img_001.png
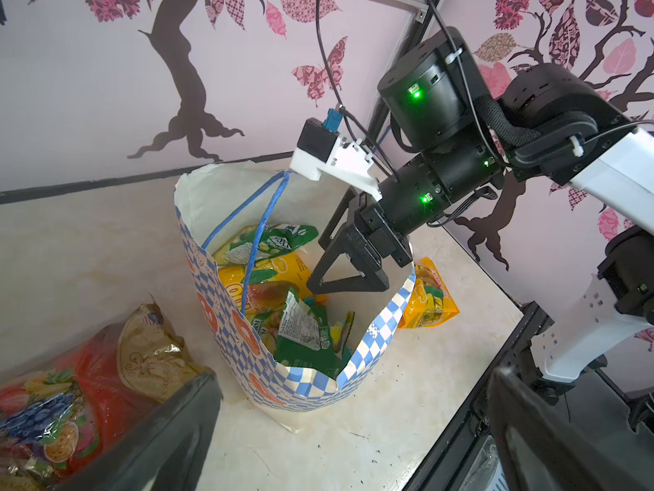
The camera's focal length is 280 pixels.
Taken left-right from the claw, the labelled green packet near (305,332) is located 6.0 cm left.
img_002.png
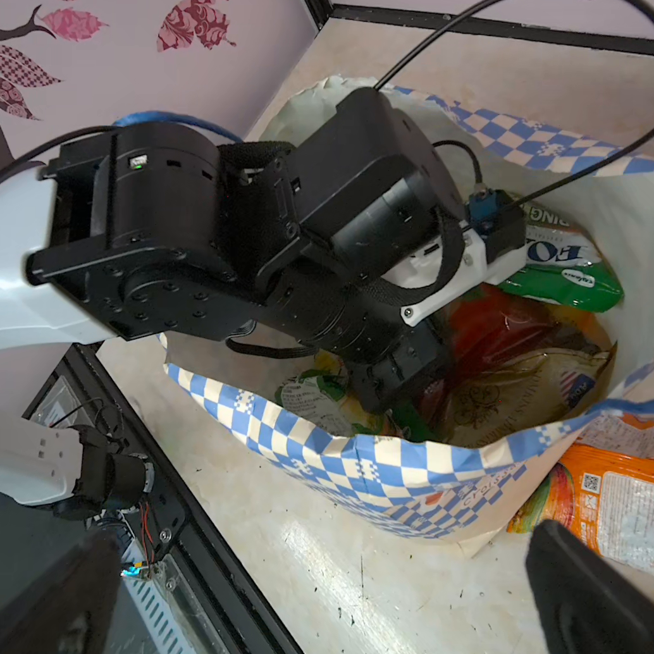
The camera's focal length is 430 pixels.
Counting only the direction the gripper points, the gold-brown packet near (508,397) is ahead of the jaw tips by 19.6 cm.
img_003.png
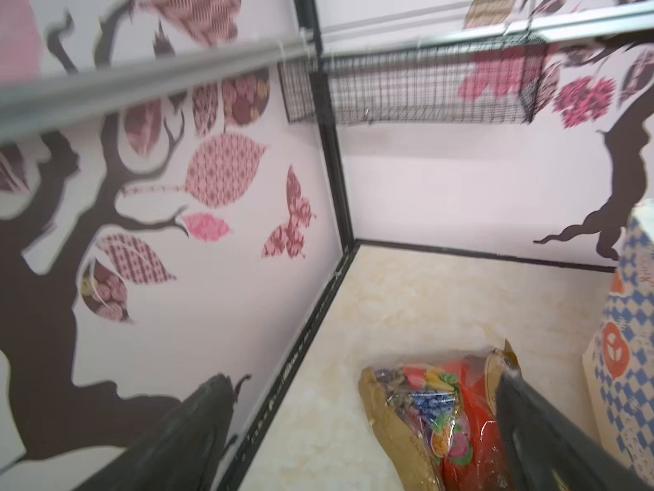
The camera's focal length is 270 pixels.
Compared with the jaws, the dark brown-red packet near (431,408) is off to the right.
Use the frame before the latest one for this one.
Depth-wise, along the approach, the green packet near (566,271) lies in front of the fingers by 23.0 cm.
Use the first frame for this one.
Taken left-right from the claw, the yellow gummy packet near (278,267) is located 12.6 cm left.
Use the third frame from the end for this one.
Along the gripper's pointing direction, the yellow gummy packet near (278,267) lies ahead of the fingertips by 36.0 cm.
